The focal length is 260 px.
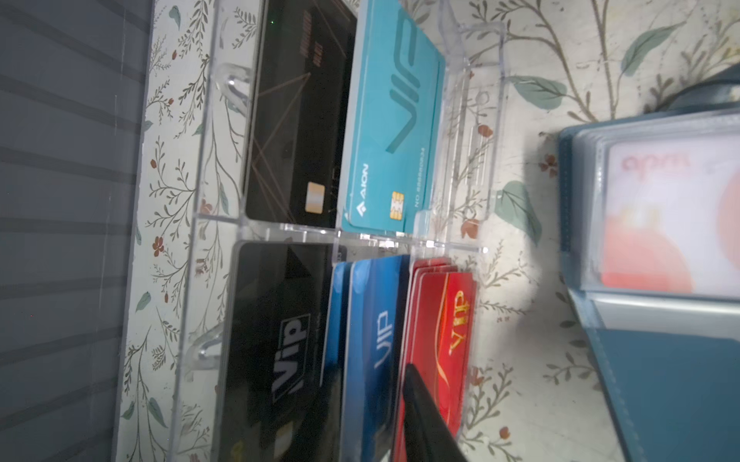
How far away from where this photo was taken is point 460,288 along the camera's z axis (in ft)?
0.425

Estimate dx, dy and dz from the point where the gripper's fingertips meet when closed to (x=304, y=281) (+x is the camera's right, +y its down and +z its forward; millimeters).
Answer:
(-25, -33, 6)

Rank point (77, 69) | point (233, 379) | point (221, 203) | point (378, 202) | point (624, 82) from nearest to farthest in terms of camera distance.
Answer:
point (233, 379) → point (378, 202) → point (624, 82) → point (221, 203) → point (77, 69)

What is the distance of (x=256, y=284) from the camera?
0.282ft

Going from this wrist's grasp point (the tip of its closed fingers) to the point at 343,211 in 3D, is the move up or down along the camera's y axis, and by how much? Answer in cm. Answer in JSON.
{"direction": "up", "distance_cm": 5.7}

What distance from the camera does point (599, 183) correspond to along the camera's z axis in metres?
0.105

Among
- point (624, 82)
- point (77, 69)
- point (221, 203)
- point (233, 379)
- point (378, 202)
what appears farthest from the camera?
point (77, 69)

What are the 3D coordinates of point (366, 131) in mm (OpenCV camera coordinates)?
(-1, -34, 95)

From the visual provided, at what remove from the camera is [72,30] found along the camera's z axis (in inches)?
10.08

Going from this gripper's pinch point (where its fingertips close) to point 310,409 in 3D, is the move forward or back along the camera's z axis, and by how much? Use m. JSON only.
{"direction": "back", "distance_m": 0.022}

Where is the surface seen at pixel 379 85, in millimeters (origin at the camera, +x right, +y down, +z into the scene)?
(3, -51, 98)

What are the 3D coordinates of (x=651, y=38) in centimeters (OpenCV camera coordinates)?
(13.3, -8.5, 12.2)

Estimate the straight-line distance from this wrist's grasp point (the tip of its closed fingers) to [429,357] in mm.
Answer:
36

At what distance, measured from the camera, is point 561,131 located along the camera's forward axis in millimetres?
134

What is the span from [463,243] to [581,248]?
0.053 metres

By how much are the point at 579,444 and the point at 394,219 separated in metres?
0.139

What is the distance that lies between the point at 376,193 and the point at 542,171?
0.097 meters

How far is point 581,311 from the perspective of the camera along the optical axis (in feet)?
0.364

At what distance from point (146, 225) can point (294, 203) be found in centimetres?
26.8

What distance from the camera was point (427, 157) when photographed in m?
0.123

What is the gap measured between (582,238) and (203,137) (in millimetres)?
290

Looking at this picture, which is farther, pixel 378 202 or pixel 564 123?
pixel 564 123

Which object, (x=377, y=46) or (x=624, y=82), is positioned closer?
(x=377, y=46)

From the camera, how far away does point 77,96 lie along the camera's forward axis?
0.864ft

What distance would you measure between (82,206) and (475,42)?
393 millimetres

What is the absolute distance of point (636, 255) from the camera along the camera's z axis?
0.336 feet
